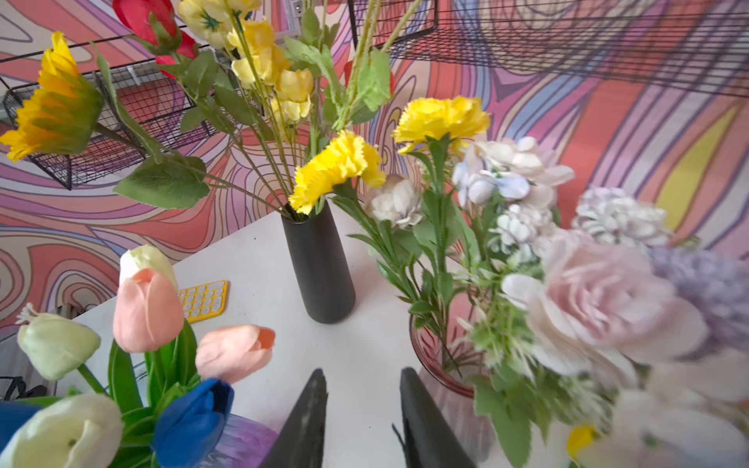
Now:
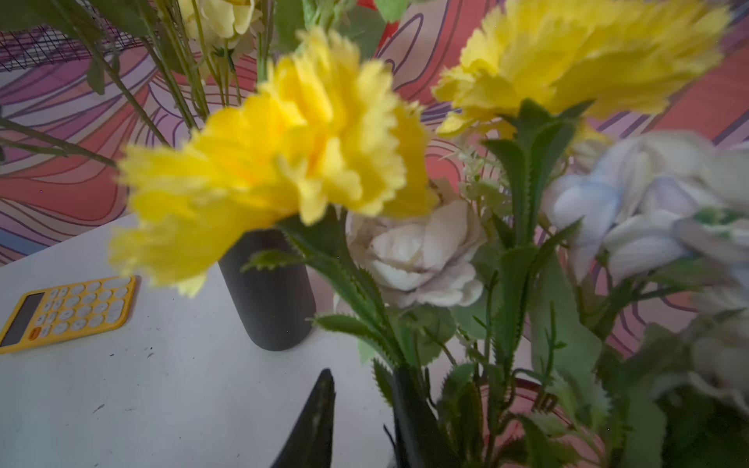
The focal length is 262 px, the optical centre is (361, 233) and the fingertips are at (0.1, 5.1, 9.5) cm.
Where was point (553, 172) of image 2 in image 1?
[447, 162]
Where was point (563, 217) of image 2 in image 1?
[455, 181]
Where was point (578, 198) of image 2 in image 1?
[459, 171]
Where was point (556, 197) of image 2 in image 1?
[453, 174]
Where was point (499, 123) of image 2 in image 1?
[421, 145]
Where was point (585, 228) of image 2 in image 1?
[461, 183]
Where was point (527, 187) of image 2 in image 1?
[434, 168]
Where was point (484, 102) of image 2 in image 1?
[408, 138]
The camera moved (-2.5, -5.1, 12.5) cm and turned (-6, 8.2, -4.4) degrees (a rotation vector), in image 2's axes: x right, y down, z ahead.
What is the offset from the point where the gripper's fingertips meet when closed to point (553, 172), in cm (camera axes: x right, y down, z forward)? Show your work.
In image 1: (447, 162)
Lens distortion: small
With the camera's turn undone = (447, 162) rotated by (6, -8.2, 4.4) degrees = (415, 140)
Parallax in x = 415 - 553 = -138 px
Pixels from centre = 415 - 361 = 54 px
Depth = (focal length · move right - pixels from centre · move ahead) / parallax = (262 · (-2.5) - 54 · 12.5) / (-138) = (-655 - 675) / (-138) = -1330 / (-138) = 9.6 cm
Right of the camera = (x - centre x) · depth / focal length = (553 - 361) · 9.6 / 262 = 7.0 cm
Down from the camera = (y - centre y) · depth / focal length = (172 - 233) · 9.6 / 262 = -2.2 cm
Offset = (right, down, depth) - fingertips = (7.0, -2.2, 9.6) - (0.1, 5.1, 9.5) = (6.9, -7.3, 0.1) cm
Between the fingers? no
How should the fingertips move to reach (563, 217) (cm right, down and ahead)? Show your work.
In image 1: (455, 181)
Lens distortion: small
With the camera's turn undone = (455, 181) rotated by (6, -8.2, 4.4) degrees = (421, 160)
Parallax in x = 421 - 563 = -142 px
Pixels from centre = 421 - 361 = 60 px
Depth = (focal length · move right - pixels from centre · move ahead) / parallax = (262 · (-2.5) - 60 · 12.5) / (-142) = (-655 - 750) / (-142) = -1405 / (-142) = 9.9 cm
Right of the camera = (x - centre x) · depth / focal length = (563 - 361) · 9.9 / 262 = 7.6 cm
Down from the camera = (y - centre y) · depth / focal length = (217 - 233) · 9.9 / 262 = -0.6 cm
Offset = (right, down, depth) - fingertips = (7.6, -0.6, 9.9) - (0.1, 5.1, 9.5) = (7.5, -5.7, 0.4) cm
Between the fingers? no
